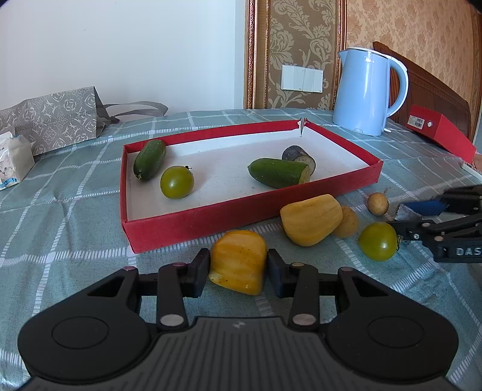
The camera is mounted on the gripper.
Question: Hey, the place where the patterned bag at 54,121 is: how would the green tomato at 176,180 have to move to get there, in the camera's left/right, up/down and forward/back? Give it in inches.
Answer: left: 13.2 inches, then up: 5.9 inches, then forward: 4.9 inches

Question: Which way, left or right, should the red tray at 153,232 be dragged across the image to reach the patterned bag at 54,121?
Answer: left

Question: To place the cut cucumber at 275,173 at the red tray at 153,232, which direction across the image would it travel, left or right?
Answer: left

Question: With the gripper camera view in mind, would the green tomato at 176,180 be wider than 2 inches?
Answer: no

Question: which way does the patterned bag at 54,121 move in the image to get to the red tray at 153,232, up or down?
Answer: down

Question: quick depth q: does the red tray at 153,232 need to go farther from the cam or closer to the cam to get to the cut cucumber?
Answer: farther

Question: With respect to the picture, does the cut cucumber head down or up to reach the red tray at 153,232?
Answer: down

